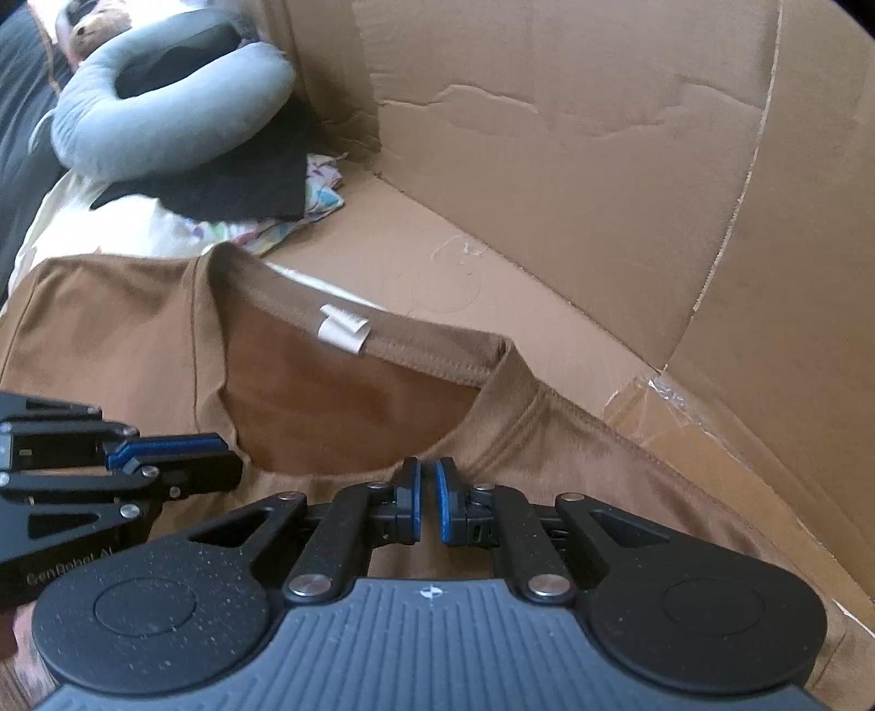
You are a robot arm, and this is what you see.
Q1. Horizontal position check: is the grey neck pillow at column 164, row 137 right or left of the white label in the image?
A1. left

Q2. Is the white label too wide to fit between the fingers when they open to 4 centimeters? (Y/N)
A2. N

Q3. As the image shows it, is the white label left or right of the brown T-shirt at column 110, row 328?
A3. right

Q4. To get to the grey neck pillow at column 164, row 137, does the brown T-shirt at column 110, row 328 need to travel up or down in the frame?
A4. up

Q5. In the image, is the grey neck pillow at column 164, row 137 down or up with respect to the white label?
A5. up

